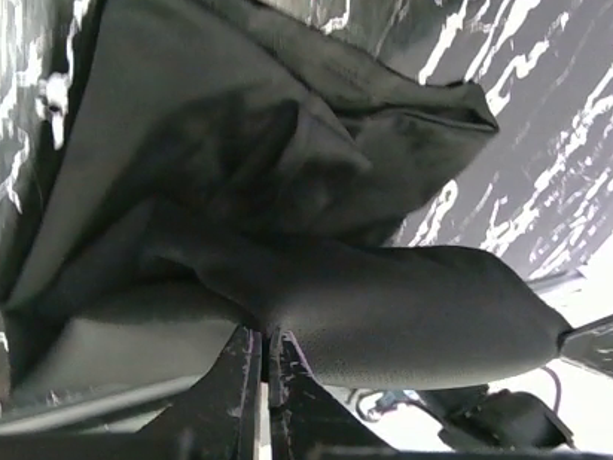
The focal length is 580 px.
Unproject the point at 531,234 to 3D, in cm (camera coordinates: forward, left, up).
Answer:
(55.5, -21.1, -0.5)

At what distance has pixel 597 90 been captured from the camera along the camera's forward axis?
0.429 m

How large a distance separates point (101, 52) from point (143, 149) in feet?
0.149

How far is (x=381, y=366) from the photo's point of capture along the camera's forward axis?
23.3 centimetres

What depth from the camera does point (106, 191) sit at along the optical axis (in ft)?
0.780

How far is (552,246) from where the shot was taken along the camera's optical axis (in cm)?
61.5

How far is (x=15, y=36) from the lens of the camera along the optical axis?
7.19 inches

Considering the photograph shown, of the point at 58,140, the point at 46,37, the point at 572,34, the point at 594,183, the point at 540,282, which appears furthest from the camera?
the point at 540,282

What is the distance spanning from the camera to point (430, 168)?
1.181ft

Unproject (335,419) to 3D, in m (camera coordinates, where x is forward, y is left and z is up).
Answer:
(0.085, -0.004, -0.028)

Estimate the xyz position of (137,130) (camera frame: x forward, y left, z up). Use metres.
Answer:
(0.228, 0.067, 0.039)

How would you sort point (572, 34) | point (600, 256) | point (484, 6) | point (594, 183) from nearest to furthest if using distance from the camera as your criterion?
1. point (484, 6)
2. point (572, 34)
3. point (594, 183)
4. point (600, 256)

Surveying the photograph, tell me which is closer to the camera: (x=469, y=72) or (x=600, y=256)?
(x=469, y=72)

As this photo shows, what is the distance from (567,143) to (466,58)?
0.612 ft

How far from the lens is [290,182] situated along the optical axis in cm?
29.4

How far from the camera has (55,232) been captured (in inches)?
9.31

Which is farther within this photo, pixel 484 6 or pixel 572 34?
pixel 572 34

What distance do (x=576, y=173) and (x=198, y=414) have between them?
50.2cm

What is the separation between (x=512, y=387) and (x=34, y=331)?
1.568 ft

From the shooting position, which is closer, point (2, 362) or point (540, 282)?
point (2, 362)

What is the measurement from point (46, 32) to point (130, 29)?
2.8cm

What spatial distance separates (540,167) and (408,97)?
0.681 feet

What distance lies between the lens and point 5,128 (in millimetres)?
200
